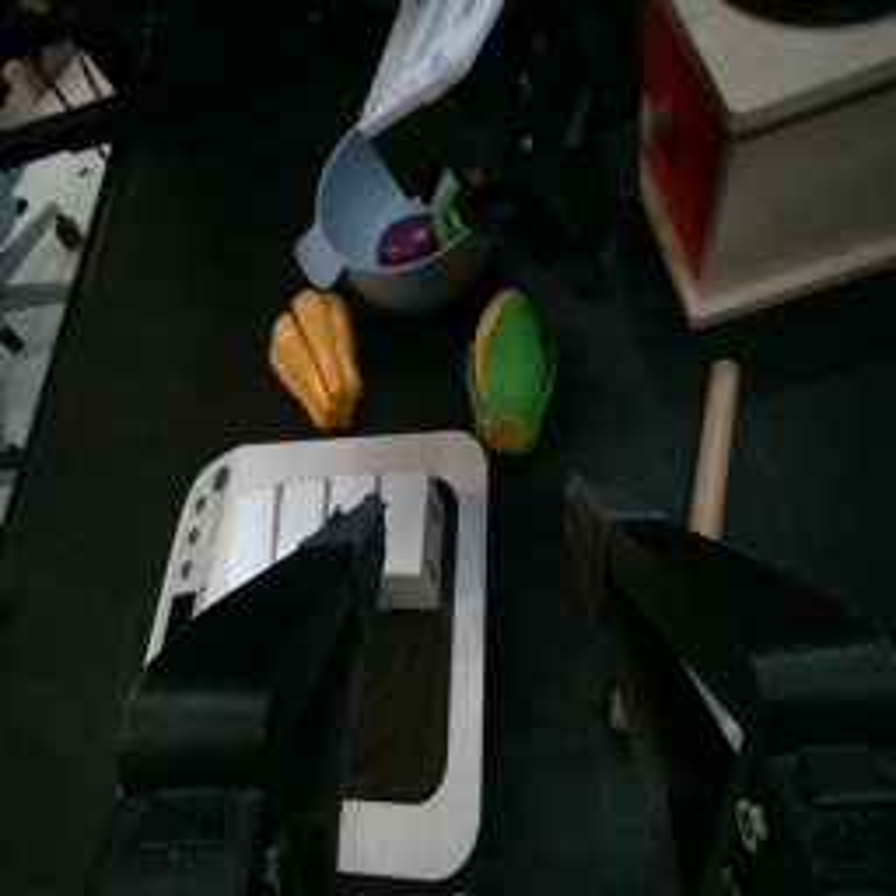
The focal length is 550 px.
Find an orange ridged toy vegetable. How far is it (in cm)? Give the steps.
Location: (316, 362)
Edge pixels: (274, 369), (356, 352)
Size in the image = √((356 - 274)² + (369 - 352)²) = 84 px
Physical size ≈ 4.5 cm
Depth = focal length × physical size / size in the image = 550 × 4.5 / 84 = 29.5 cm
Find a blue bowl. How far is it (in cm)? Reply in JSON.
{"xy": [379, 208], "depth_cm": 32.9}
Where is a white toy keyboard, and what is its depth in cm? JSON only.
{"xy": [411, 544], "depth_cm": 20.5}
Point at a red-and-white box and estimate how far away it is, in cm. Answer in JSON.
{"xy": [792, 145], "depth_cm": 20.3}
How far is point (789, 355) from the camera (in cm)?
25.3
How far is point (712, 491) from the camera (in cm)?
22.4
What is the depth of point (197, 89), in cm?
45.3
